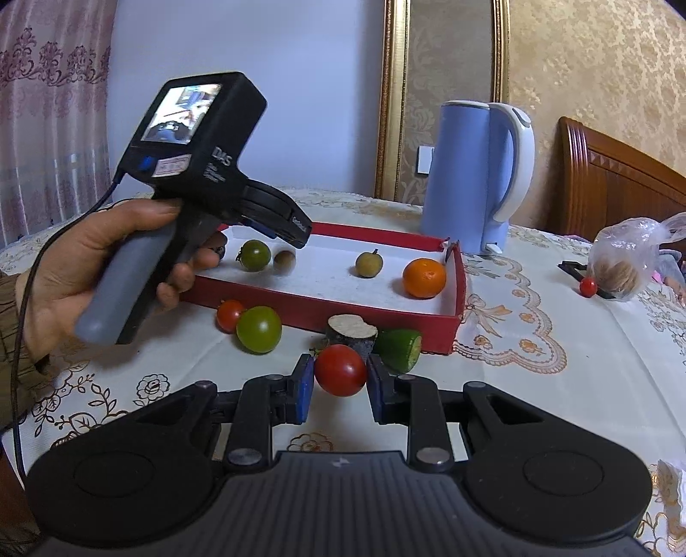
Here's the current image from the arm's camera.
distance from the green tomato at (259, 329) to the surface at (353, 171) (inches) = 38.0
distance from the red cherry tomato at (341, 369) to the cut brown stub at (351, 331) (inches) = 3.6
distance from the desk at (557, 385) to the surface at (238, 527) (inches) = 10.1
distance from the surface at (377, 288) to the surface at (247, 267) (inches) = 5.8
